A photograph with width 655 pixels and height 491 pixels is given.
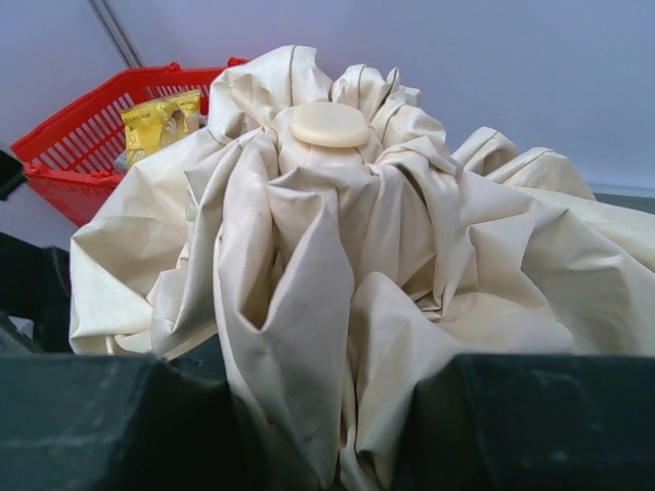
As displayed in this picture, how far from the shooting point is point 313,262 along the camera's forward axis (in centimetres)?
7.5

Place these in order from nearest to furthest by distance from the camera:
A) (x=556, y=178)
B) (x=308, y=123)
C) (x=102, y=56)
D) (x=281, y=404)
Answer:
(x=281, y=404)
(x=308, y=123)
(x=556, y=178)
(x=102, y=56)

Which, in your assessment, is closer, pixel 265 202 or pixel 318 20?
pixel 265 202

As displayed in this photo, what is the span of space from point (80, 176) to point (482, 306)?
1.881 ft

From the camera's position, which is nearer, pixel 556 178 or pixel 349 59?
pixel 556 178

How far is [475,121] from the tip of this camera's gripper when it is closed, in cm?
60.3

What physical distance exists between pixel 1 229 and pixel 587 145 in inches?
38.93

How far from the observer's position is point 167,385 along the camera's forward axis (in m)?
0.040

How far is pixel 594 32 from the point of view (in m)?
0.500

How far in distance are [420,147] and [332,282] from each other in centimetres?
4.9

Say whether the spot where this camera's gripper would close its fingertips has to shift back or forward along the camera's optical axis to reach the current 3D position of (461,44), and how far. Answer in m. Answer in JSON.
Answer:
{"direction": "forward", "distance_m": 0.428}

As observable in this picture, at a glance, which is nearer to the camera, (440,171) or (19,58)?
(440,171)

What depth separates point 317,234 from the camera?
0.253 feet

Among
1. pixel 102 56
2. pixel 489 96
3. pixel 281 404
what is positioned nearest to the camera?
pixel 281 404

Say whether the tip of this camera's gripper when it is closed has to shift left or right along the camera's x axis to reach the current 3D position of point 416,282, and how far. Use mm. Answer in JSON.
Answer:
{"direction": "right", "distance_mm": 25}

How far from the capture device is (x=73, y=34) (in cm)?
75.3

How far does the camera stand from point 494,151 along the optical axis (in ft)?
0.470

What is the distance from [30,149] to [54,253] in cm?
52.9

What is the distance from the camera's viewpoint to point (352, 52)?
657 millimetres

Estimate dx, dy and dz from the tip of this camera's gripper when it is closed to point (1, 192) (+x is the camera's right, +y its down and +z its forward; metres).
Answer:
(-0.207, -0.051, 0.105)

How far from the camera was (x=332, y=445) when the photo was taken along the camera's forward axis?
0.074 m

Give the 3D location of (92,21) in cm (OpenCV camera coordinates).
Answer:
(-46.5, -43.9, 78.0)

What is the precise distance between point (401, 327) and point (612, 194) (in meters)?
0.670

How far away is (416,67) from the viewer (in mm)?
631

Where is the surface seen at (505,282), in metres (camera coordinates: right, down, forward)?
(0.046, 0.010, 0.105)

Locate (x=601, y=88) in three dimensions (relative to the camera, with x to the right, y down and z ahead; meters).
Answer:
(0.372, -0.214, 0.542)

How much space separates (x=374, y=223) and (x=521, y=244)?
0.139ft
